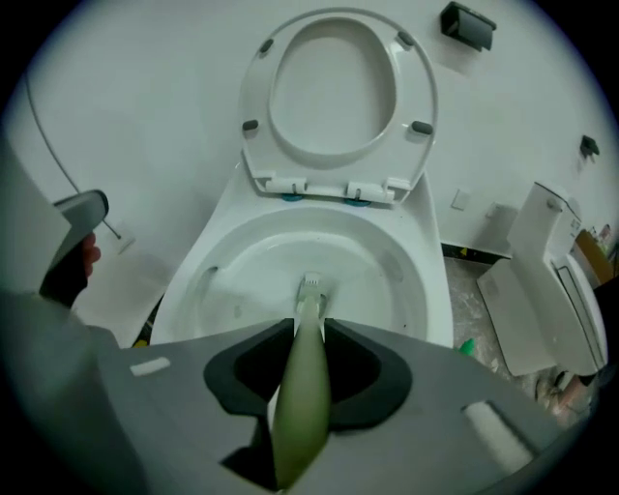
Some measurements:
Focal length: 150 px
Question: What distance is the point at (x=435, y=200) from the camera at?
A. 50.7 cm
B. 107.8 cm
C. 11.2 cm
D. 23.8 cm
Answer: A. 50.7 cm

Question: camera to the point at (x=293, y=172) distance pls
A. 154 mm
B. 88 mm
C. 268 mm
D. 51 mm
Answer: C. 268 mm

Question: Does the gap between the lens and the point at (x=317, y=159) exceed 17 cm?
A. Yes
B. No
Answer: A. Yes

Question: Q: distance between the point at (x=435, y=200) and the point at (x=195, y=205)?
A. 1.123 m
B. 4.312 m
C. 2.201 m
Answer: A. 1.123 m

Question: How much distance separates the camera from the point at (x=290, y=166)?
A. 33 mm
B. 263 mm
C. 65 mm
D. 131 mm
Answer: B. 263 mm

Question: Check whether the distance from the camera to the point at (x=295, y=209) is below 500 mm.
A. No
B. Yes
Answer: B. Yes

